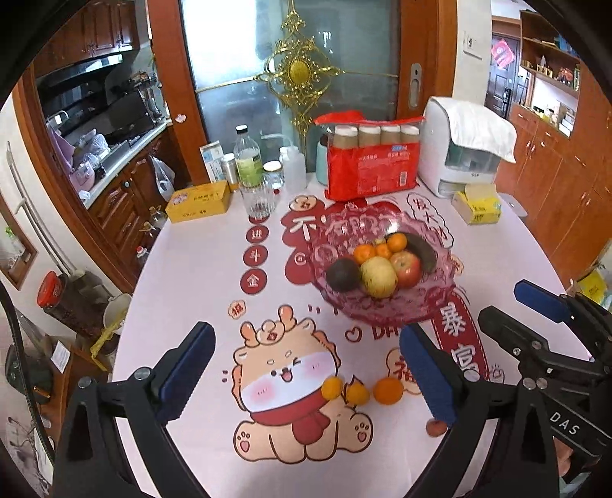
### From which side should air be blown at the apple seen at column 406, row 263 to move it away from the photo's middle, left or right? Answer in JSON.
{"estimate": "left"}

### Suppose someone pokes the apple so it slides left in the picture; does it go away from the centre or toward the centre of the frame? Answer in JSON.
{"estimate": "toward the centre"}

